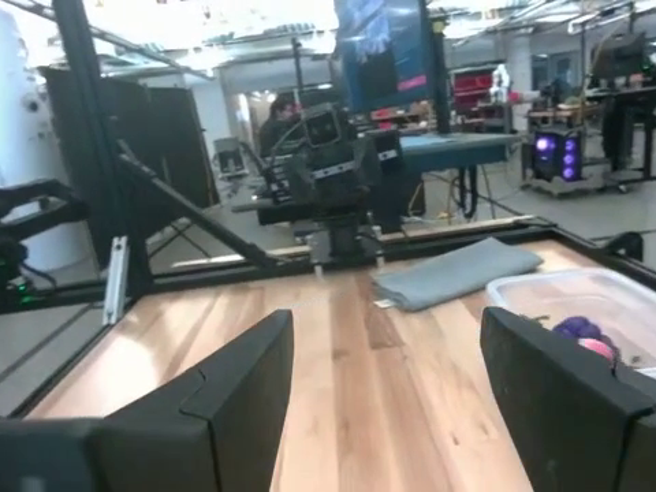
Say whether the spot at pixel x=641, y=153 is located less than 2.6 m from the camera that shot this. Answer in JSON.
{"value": false}
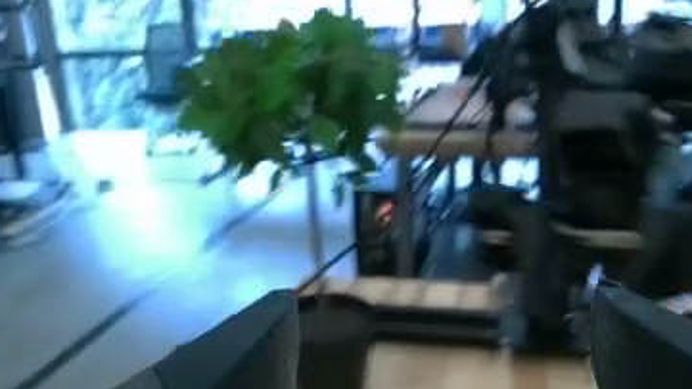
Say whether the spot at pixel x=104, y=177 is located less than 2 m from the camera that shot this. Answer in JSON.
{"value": false}
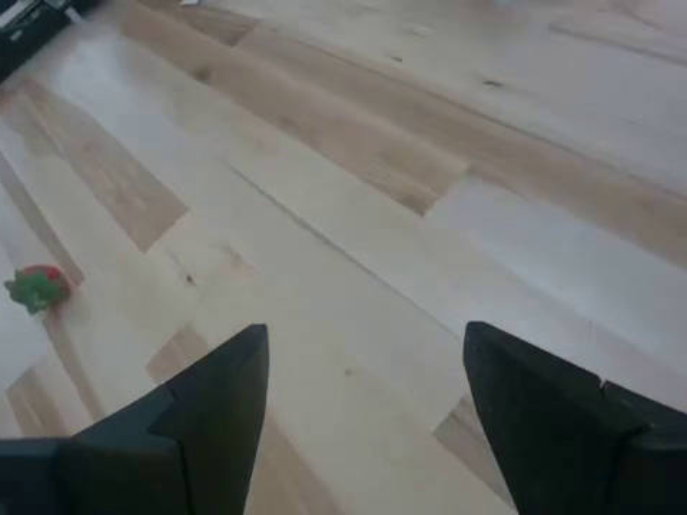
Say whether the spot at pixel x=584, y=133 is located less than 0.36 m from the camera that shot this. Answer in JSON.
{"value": true}
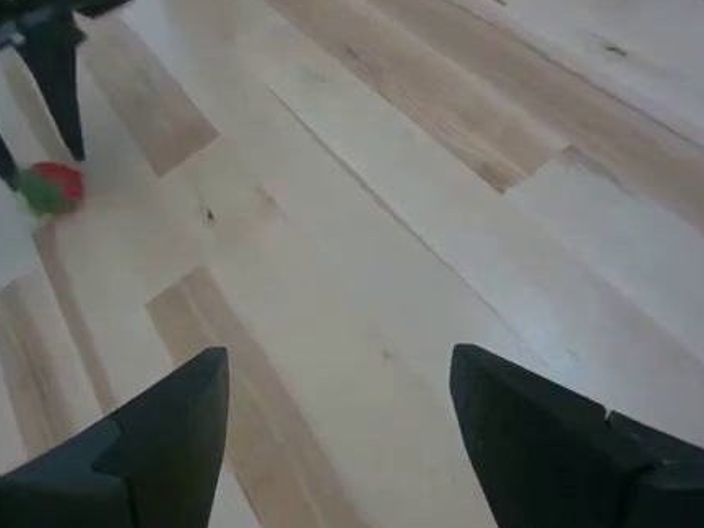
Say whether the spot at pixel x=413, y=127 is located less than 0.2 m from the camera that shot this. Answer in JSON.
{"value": false}
